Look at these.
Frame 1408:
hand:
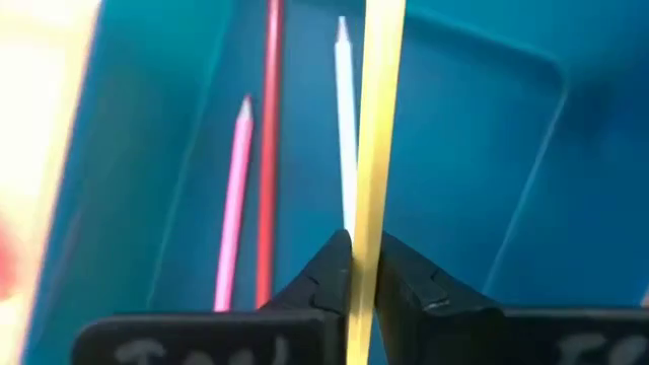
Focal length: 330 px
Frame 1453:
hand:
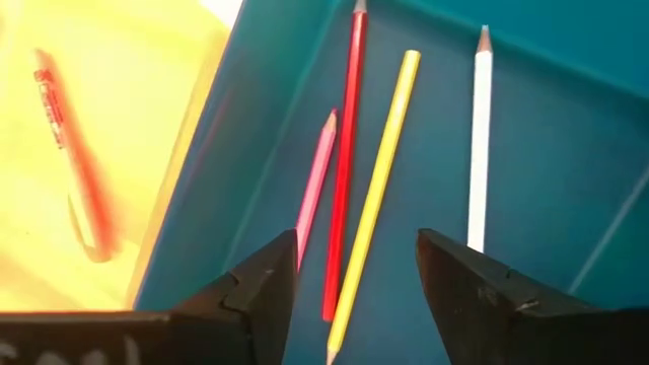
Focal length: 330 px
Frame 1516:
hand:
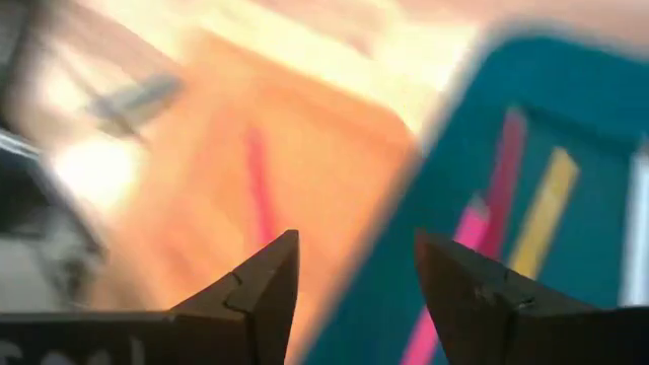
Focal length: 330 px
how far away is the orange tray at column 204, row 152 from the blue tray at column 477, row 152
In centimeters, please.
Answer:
24.2 cm.
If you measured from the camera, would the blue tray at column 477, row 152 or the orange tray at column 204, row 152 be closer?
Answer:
The blue tray.
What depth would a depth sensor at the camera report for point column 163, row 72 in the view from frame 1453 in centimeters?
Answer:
19.0 cm.
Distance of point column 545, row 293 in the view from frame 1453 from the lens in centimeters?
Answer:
6.2 cm.
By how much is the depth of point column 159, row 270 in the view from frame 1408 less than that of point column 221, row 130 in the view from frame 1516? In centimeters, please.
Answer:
13.6 cm.
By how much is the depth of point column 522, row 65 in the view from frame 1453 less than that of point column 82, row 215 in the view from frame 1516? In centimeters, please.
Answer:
26.6 cm.
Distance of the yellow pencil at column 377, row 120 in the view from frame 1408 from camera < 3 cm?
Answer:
No.
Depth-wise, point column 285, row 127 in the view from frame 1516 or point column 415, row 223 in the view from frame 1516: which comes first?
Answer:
Point column 415, row 223 in the view from frame 1516.
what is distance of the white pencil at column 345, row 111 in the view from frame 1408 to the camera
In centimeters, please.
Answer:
16.0 cm.
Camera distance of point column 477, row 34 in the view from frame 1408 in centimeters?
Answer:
15.3 cm.
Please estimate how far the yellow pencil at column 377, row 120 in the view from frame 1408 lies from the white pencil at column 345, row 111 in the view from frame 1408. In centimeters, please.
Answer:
8.9 cm.
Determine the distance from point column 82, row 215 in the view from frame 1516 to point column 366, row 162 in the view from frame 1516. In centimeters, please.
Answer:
39.1 cm.
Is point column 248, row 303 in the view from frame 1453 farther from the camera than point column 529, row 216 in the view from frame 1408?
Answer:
No.
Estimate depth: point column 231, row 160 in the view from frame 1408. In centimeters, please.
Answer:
16.5 cm.
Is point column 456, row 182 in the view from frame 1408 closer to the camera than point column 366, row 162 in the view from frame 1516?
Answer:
Yes.
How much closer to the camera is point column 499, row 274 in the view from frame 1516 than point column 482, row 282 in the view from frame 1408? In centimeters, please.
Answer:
9.5 cm.
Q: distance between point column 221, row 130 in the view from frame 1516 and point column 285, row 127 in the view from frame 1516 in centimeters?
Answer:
7.4 cm.
